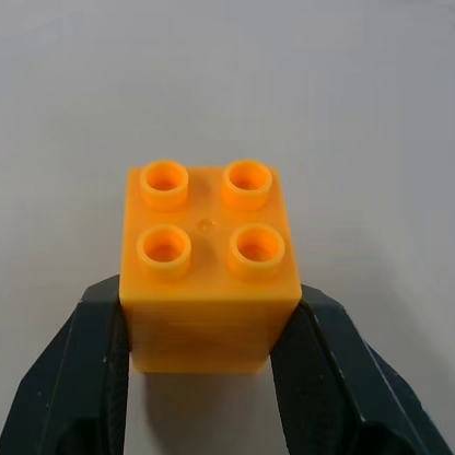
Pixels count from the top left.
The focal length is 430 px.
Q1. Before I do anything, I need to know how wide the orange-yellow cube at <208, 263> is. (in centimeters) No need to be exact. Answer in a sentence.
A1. The width of the orange-yellow cube at <208, 263> is 3 cm.

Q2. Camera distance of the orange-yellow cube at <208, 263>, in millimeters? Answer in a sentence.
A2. Measured from the camera, the orange-yellow cube at <208, 263> is 79 mm away.

